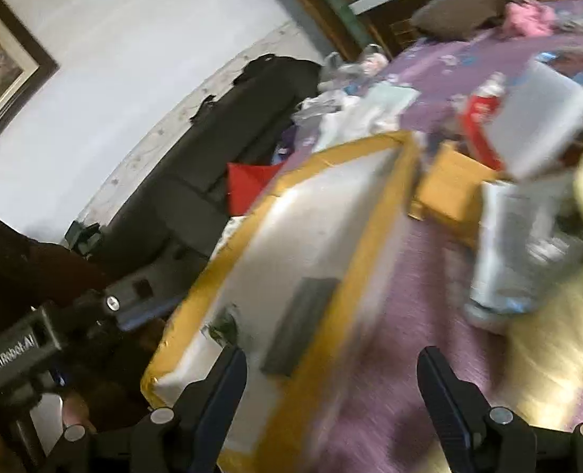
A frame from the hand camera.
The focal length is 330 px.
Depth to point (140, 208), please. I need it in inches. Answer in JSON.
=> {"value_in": 44.8}
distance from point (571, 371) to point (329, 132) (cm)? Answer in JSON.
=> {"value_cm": 41.1}
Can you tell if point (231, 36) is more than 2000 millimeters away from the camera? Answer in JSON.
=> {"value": false}
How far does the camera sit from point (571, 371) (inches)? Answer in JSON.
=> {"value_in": 3.0}
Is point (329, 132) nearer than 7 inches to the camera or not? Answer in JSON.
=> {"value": false}
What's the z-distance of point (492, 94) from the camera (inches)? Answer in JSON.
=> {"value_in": 8.5}
